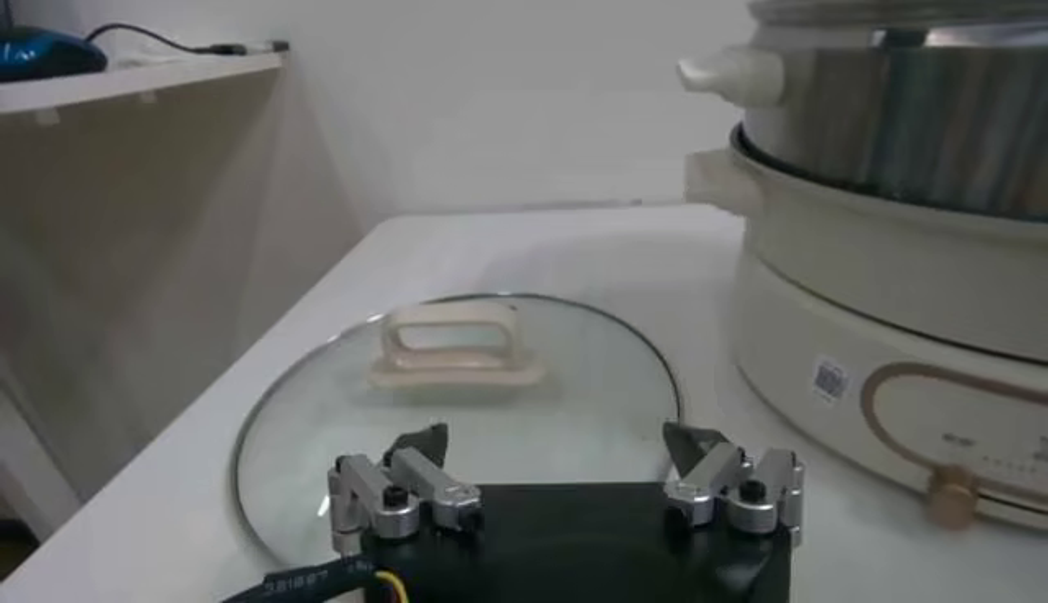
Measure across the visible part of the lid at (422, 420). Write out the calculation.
Physical size ≈ 28.5 cm
Endpoints: (232, 466), (665, 362)
Apparent size = √((665 - 232)² + (466 - 362)²) = 445 px
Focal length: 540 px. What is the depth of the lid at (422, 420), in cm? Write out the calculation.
Distance from the camera = focal length · physical size / apparent size = 540 · 28.5 / 445 = 34.6 cm
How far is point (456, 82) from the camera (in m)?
0.63
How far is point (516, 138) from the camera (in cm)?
65.0
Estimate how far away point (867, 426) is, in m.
0.25
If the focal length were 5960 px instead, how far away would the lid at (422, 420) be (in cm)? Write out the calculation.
Distance from the camera = focal length · physical size / apparent size = 5960 · 28.5 / 445 = 381.7 cm
